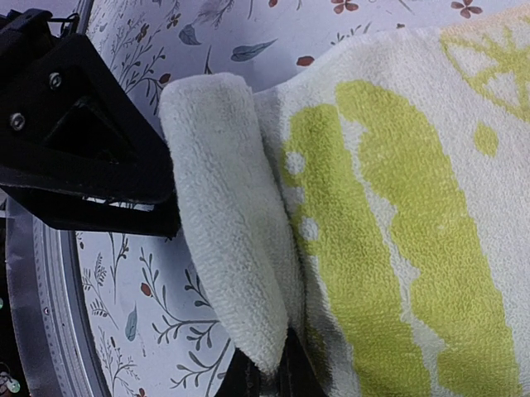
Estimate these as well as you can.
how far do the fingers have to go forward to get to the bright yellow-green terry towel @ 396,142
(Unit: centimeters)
Approximately 1.7 cm
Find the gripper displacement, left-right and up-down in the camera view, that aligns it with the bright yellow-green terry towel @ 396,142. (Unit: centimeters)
3.9 cm to the right / 6.8 cm up
